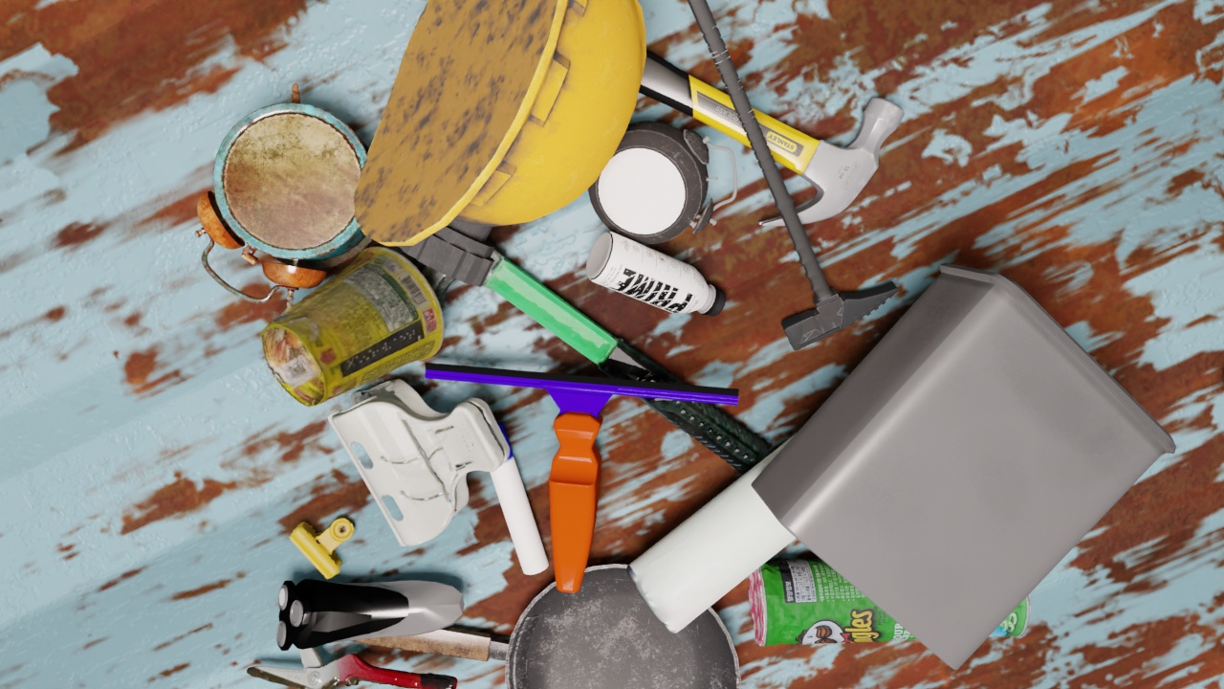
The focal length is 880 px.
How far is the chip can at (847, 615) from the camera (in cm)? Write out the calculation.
Opposite edges: (750, 606), (1028, 599)
Physical size across the line of sight: about 23.5 cm
Size in pixels = sqrt((1028 - 750)^2 + (606 - 599)^2) = 278 px
Distance = focal length * physical size / size in pixels = 880 * 23.5 / 278 = 74.4 cm
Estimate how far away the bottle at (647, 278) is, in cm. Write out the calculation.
Opposite edges: (590, 250), (723, 307)
Physical size across the line of sight: about 11.5 cm
Size in pixels = sqrt((723 - 590)^2 + (307 - 250)^2) = 145 px
Distance = focal length * physical size / size in pixels = 880 * 11.5 / 145 = 69.8 cm
